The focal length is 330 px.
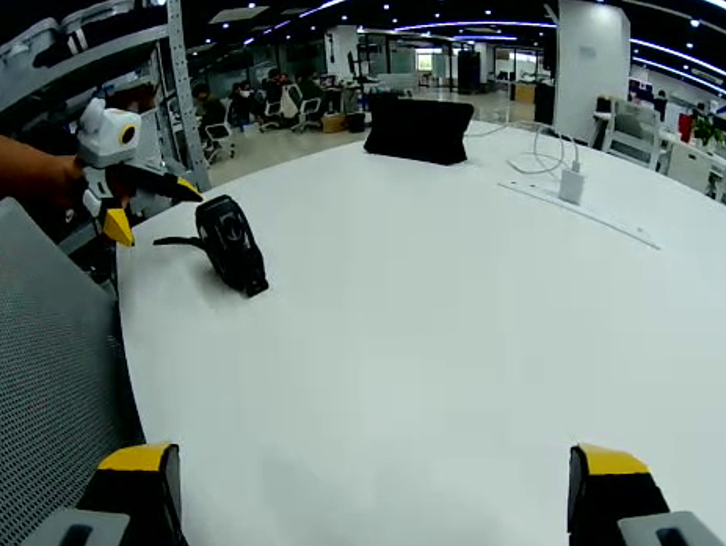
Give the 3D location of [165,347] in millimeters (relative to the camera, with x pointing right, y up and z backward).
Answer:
(-186, -67, -267)

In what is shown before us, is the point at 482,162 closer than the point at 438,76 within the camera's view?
Yes

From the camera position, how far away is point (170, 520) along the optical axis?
6.1 centimetres

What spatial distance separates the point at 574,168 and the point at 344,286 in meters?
0.404

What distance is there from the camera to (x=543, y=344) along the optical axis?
23.4cm

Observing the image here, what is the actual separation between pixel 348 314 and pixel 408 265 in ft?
0.296

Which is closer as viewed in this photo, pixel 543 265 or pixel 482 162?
pixel 543 265

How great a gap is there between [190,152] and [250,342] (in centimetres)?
100.4

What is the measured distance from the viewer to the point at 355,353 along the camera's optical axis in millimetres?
248

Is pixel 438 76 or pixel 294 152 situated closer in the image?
pixel 294 152

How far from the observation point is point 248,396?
0.221m

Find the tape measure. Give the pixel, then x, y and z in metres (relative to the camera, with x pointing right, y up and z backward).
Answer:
[232,245], at (-0.128, 0.028, -0.312)

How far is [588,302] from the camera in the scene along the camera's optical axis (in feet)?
0.881

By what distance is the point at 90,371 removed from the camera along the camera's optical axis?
0.213m

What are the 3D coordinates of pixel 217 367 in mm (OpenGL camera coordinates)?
(-118, -76, -244)

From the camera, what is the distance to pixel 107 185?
0.290m

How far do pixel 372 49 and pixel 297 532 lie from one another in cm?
682.8

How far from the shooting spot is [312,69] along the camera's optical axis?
5.443 meters
